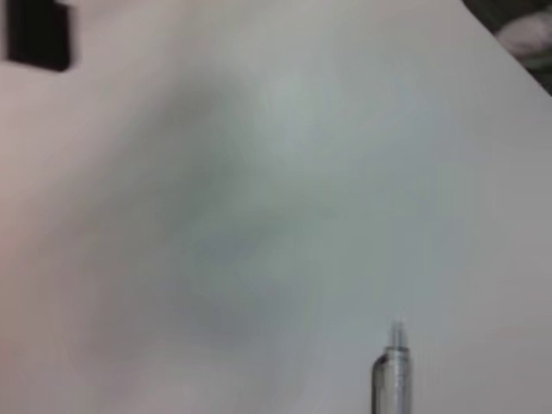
[request] Is the point at (196, 15) less than 200 mm out from the lens? (Y/N)
[reply] N
[request] Please report the distance between the lens and the point at (258, 399).
[reply] 251 mm
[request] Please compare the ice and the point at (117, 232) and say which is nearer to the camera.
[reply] The camera can't see the ice from here.
